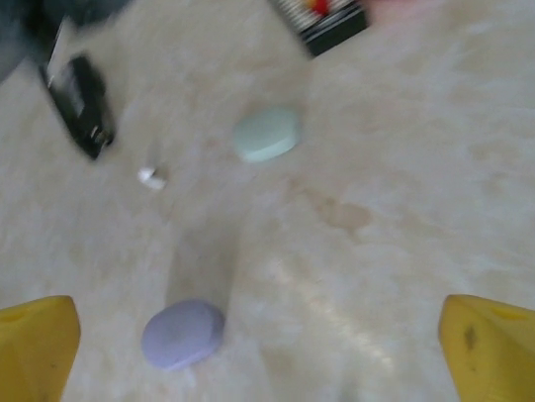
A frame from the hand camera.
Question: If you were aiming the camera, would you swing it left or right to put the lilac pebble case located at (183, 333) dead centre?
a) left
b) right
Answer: a

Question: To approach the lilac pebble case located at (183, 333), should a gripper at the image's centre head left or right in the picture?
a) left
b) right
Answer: a

